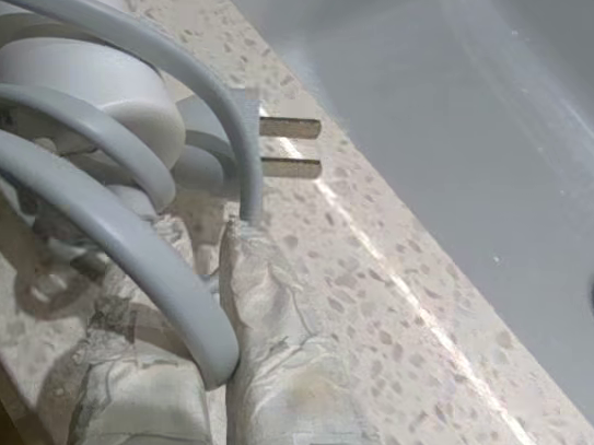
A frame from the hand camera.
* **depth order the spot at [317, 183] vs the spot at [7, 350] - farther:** the spot at [317, 183]
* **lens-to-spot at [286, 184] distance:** 22.1 centimeters
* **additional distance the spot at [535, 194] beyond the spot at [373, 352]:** 27.3 centimeters
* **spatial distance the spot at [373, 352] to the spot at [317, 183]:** 5.7 centimeters
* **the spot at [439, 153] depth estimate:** 45.6 centimeters
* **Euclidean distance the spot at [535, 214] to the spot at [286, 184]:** 27.7 centimeters
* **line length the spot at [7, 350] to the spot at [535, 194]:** 37.1 centimeters
